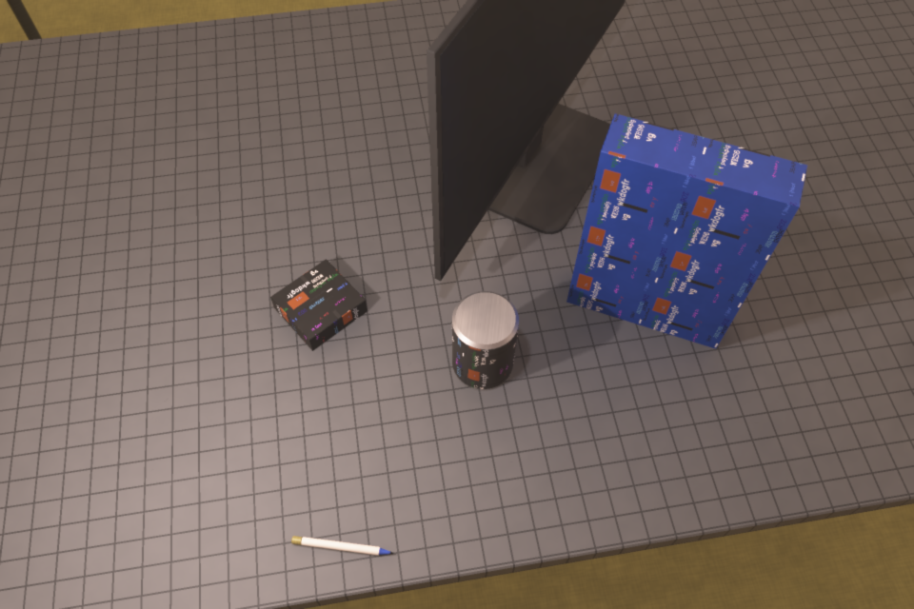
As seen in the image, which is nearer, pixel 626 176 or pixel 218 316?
pixel 626 176

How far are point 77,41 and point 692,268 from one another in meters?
1.007

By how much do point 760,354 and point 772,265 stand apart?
0.452 ft

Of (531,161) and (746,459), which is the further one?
(531,161)

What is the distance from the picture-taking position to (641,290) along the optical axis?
95.9cm

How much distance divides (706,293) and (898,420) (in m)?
0.280

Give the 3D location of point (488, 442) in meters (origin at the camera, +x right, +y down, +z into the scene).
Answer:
(0.037, 0.159, 0.941)

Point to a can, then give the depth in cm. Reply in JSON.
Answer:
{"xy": [484, 339], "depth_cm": 88.5}

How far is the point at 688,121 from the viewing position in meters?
1.198

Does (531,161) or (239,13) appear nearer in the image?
(531,161)

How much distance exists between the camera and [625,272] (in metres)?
0.941

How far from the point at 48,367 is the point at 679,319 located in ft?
2.501

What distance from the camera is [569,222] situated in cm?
110.3

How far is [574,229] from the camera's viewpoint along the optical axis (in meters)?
1.096

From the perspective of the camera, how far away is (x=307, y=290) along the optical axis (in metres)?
1.011

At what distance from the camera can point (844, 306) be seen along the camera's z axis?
1.036m

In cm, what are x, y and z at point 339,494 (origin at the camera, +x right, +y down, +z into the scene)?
(-13.1, 21.1, 90.9)

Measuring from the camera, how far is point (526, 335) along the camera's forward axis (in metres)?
1.013
